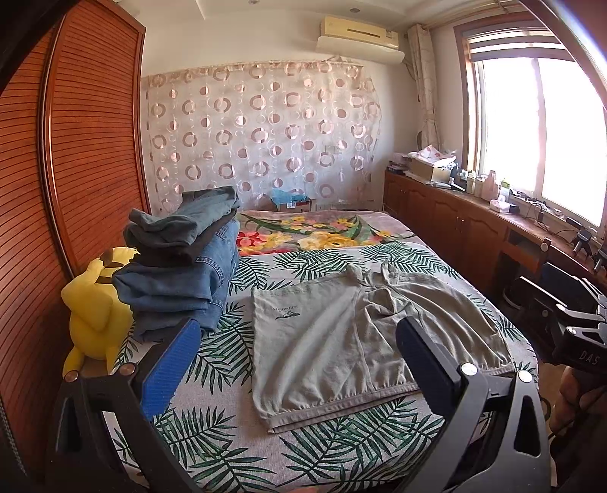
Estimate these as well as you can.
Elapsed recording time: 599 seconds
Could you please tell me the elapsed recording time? 599 seconds
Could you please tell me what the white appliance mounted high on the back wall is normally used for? It is an air conditioner, normally used for cooling or heating the air in a room.
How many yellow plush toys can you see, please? There is one yellow plush toy.
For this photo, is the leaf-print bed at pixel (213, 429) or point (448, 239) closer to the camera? the leaf-print bed at pixel (213, 429)
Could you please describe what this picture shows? The picture shows a bedroom seen from behind dark gripper jaws, with clothes on a patterned bed, a yellow plush toy beside a wooden wardrobe, and a long wooden cabinet under a bright window.
